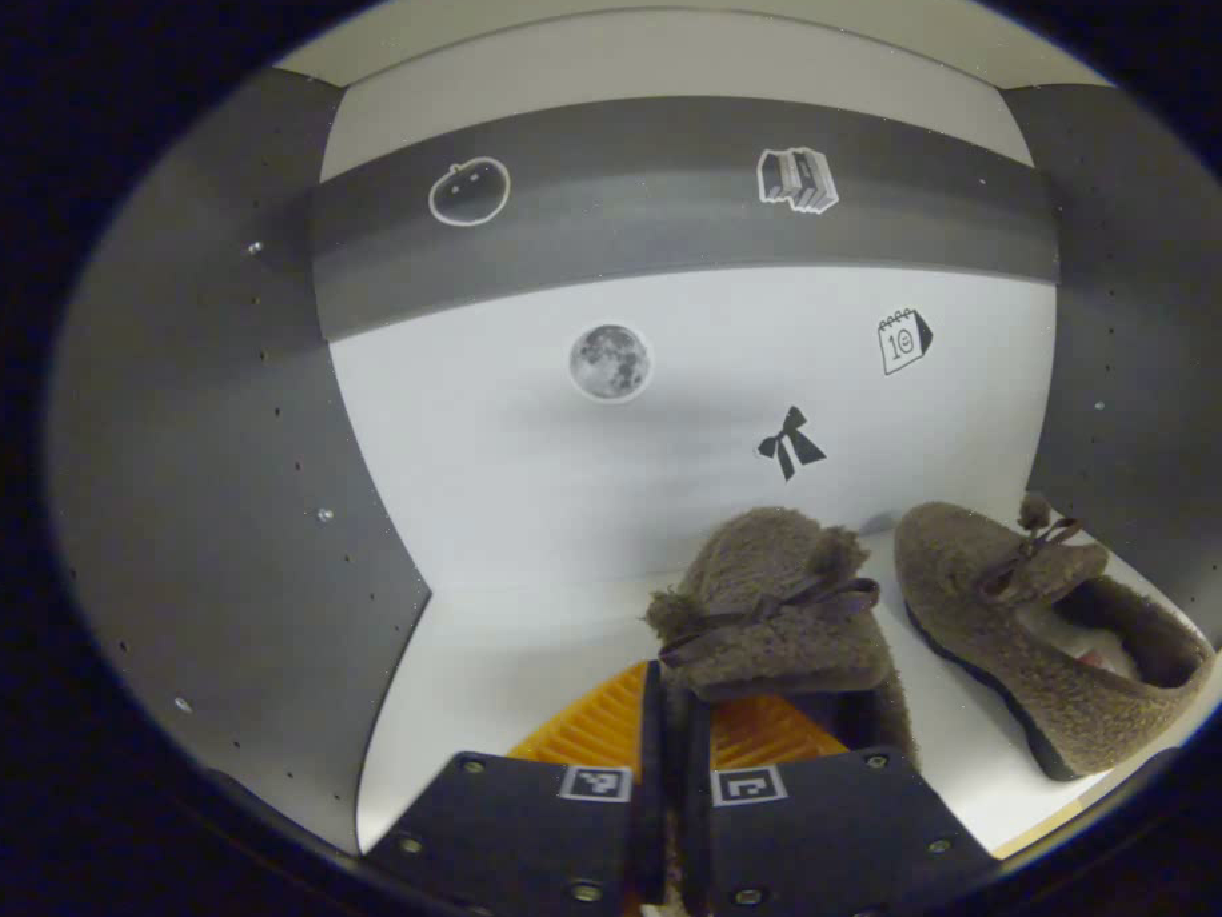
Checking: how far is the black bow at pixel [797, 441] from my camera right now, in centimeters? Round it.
25

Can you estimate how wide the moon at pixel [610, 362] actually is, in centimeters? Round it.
4

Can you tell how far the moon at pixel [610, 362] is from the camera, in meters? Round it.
0.22

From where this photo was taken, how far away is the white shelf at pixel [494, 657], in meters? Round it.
0.21

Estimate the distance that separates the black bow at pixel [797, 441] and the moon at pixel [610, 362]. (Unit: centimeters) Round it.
12

